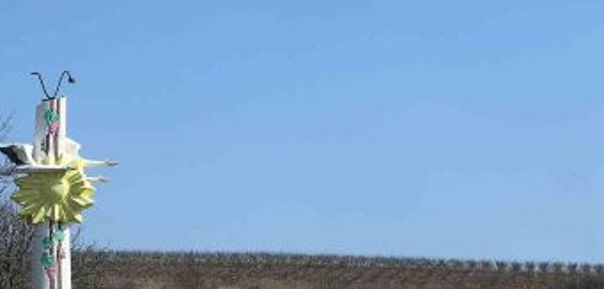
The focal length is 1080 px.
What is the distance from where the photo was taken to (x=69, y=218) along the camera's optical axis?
34070mm

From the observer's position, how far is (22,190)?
33.7 m

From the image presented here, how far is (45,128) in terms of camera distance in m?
34.4

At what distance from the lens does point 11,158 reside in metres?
34.0

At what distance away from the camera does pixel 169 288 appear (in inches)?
3008

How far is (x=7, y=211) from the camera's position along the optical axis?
4068 cm

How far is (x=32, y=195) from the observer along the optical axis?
33.5 meters

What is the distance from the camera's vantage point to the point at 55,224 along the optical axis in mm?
33748

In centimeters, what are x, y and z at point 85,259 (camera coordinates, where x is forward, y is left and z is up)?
(4850, 985, -525)

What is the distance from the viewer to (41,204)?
33448 millimetres

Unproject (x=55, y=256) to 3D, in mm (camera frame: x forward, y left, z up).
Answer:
(33875, 7856, -3564)

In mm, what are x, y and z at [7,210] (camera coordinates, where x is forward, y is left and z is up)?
(40621, 11284, -2512)
